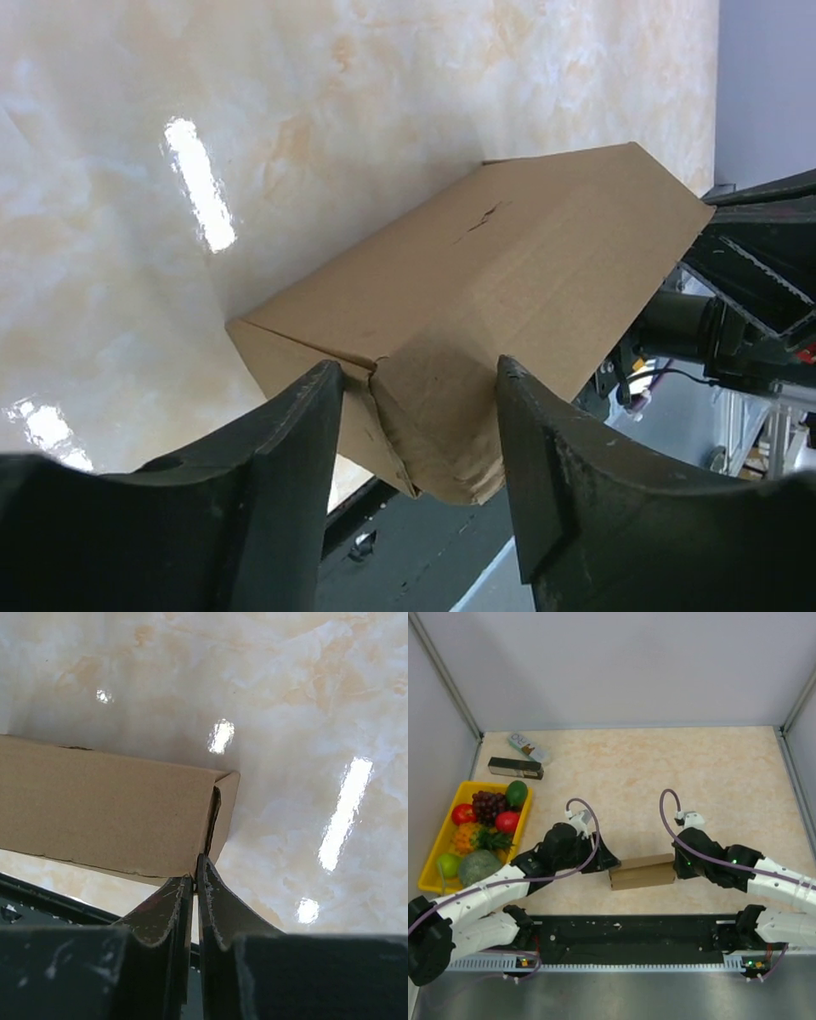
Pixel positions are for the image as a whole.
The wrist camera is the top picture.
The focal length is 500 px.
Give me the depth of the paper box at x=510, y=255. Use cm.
around 17.4 cm
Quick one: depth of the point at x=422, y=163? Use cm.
around 26.5 cm
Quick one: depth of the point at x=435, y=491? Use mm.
around 148 mm
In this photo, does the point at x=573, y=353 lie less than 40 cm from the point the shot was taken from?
yes
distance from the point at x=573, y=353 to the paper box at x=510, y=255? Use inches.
around 1.6 in
